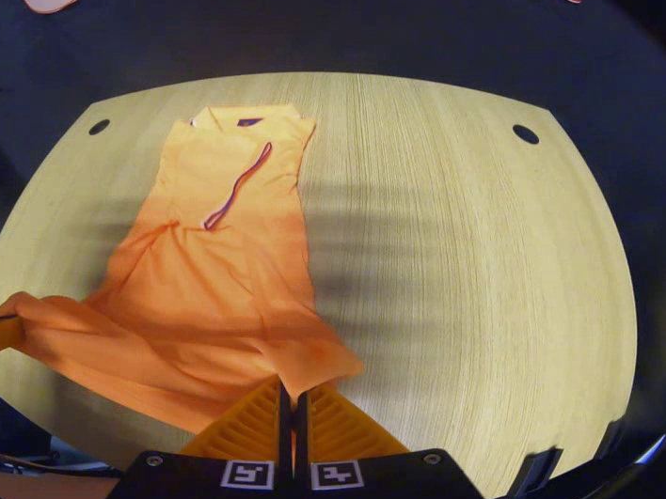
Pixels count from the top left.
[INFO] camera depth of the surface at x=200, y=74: 20in.
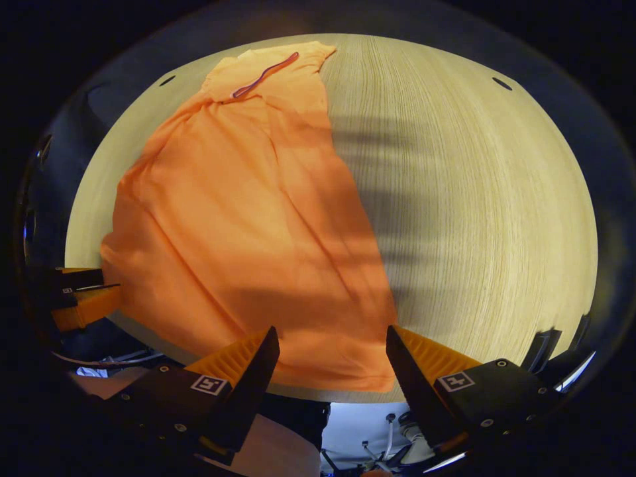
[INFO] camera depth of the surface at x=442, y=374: 3in.
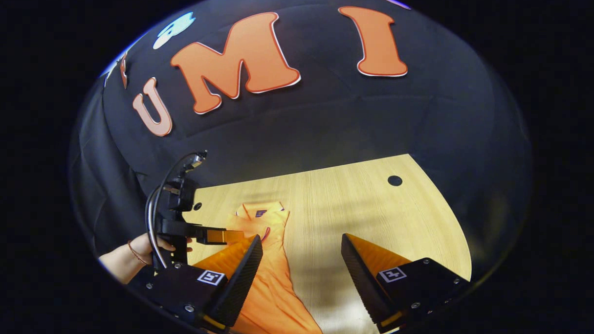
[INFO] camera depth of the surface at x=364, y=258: 3in.
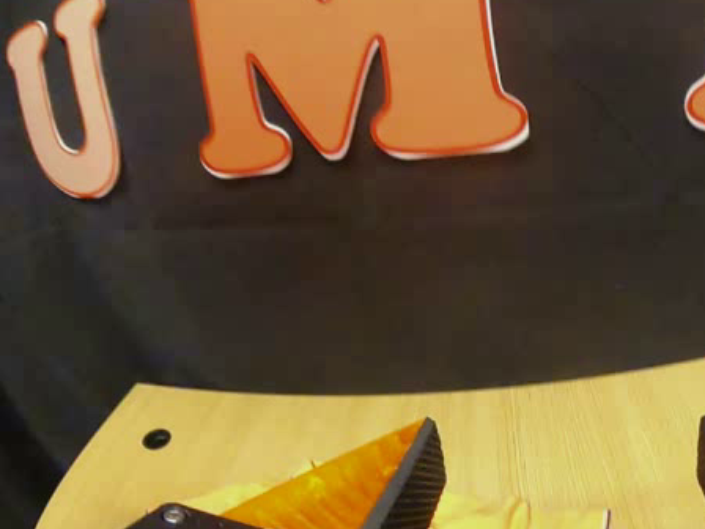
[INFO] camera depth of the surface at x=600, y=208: 18in.
